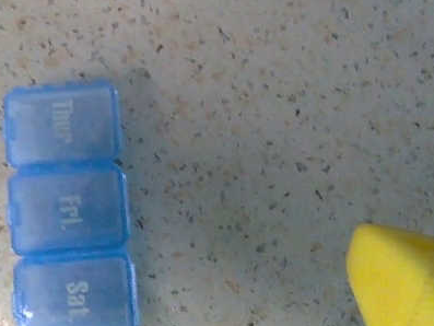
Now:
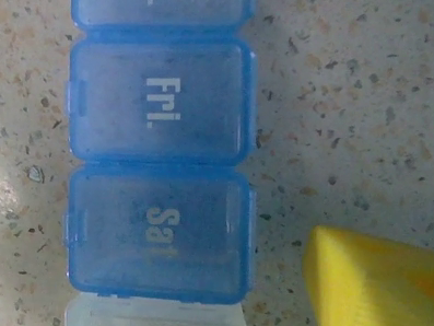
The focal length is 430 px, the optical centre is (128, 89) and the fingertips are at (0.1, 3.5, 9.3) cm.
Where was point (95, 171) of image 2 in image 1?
[30, 262]
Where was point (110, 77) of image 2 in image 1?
[36, 197]
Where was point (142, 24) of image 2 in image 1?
[53, 161]
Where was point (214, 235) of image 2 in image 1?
[112, 295]
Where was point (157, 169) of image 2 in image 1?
[71, 255]
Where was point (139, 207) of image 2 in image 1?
[61, 283]
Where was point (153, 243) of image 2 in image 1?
[72, 306]
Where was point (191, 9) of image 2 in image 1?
[83, 149]
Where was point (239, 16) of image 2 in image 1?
[114, 152]
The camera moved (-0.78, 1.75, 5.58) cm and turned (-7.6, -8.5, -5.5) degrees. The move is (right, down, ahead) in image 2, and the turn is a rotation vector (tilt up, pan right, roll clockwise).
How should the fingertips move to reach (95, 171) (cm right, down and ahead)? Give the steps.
Match in image 1: (30, 262)
Lens distortion: small, but the point shifts too little to triangulate reliably
Estimated depth ≈ 9.7 cm
Right of the camera = (x − centre x) × depth / focal length = (95 − 128) × 9.7 / 430 = -0.7 cm
Down from the camera = (y − centre y) × depth / focal length = (171 − 89) × 9.7 / 430 = 1.8 cm
Offset = (right, down, depth) − fingertips = (-0.7, 1.8, 9.7) − (0.1, 3.5, 9.3) = (-0.8, -1.7, 0.4) cm
Would closing now pinch that exact spot? maybe
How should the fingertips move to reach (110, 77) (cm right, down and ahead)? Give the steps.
Match in image 1: (36, 197)
Lens distortion: small
With the camera's turn undone = (36, 197) rotated by (7.6, 8.5, 5.5) degrees = (96, 130)
Disparity in y = 130 − 77 = 53 px
Pixels from centre = 130 − 89 = 41 px
Depth = (focal length × move down − pixels from centre × move ahead) / disparity = (430 × 1.75 − 41 × 5.58) / 53 = (752.5 − 228.78) / 53 = 523.72 / 53 = 9.9 cm
Right of the camera = (x − centre x) × depth / focal length = (110 − 128) × 9.9 / 430 = -0.4 cm
Down from the camera = (y − centre y) × depth / focal length = (77 − 89) × 9.9 / 430 = -0.3 cm
Offset = (right, down, depth) − fingertips = (-0.4, -0.3, 9.9) − (0.1, 3.5, 9.3) = (-0.5, -3.8, 0.6) cm
Would closing now pinch that exact spot? no
